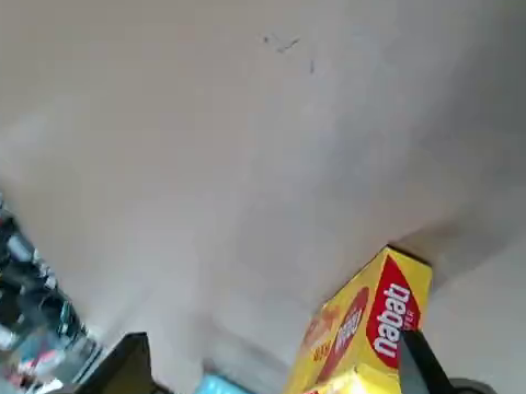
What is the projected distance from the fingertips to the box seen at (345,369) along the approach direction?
0.101 m
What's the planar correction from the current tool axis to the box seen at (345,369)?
right 0.036 m, then down 0.073 m
